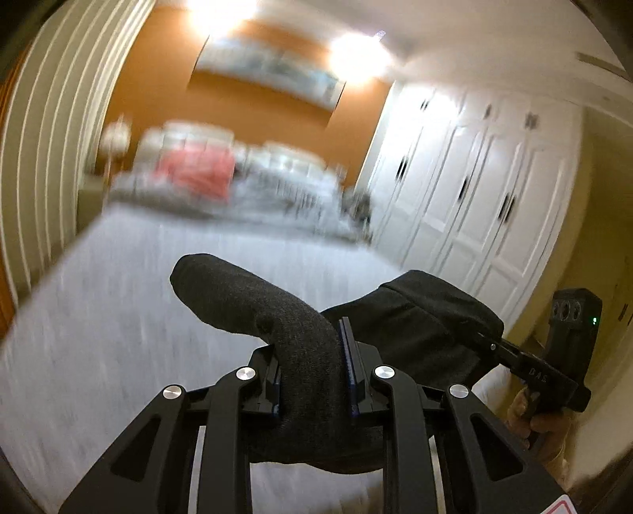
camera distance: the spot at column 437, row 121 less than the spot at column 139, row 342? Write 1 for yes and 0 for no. 0
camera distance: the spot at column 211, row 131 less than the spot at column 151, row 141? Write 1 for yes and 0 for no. 0
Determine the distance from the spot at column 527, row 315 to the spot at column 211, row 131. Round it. 2.7 m
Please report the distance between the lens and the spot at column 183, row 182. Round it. 1.2 m
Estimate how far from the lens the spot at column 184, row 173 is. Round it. 1.2 m
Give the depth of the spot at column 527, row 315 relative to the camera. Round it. 1.2 m
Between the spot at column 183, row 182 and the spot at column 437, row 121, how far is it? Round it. 2.2 m
